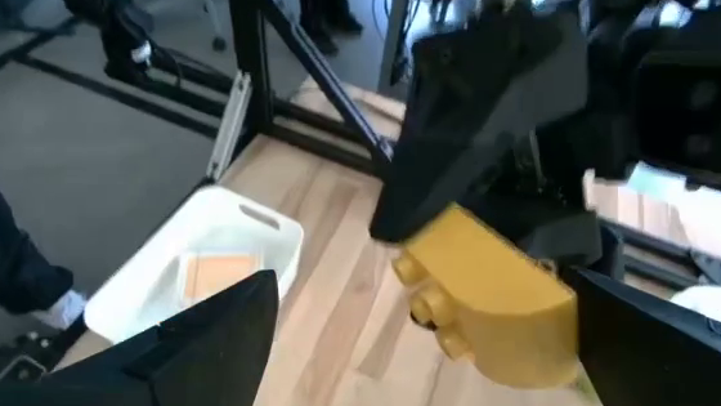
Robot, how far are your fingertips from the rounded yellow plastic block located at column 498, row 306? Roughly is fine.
2 cm

